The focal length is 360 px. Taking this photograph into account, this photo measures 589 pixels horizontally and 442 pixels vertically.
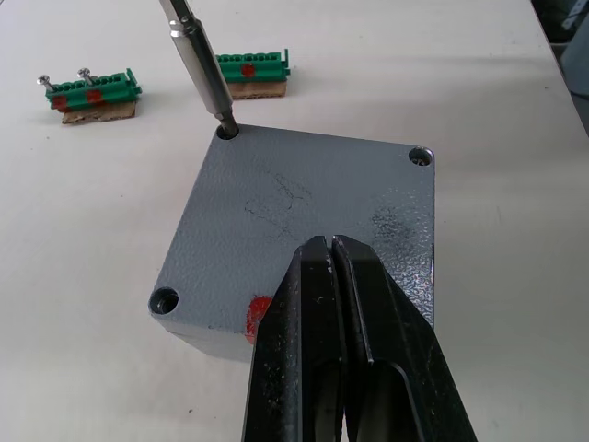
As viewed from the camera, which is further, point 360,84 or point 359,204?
point 360,84

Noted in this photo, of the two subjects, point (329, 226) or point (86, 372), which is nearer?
point (329, 226)

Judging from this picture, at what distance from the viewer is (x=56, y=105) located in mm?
204

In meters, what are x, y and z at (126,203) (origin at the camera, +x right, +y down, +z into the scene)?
(-0.086, -0.008, 0.183)

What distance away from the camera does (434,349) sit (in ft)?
0.21

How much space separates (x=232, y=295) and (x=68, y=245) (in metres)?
0.12

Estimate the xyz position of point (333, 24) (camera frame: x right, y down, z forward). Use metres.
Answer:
(0.027, -0.137, 0.251)

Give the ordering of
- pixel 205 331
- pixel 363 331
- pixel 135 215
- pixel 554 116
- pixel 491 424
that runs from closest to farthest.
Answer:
pixel 363 331
pixel 205 331
pixel 491 424
pixel 135 215
pixel 554 116

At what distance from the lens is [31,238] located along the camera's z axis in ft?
0.57

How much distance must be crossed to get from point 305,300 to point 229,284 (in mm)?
38

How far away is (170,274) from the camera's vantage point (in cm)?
10.2

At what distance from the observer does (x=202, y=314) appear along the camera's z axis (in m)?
0.10

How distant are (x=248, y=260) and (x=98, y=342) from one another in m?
0.09

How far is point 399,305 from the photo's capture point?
6.9 centimetres

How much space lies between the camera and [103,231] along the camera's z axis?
17.5 centimetres

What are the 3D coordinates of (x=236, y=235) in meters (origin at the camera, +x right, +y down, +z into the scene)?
(-0.018, 0.005, 0.108)

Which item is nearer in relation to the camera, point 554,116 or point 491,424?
point 491,424

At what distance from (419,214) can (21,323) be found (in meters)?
0.17

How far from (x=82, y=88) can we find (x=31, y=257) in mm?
98

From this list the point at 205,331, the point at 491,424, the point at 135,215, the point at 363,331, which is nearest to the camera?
the point at 363,331

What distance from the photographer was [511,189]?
183 mm

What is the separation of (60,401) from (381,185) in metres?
0.15

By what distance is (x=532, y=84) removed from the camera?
22.1cm
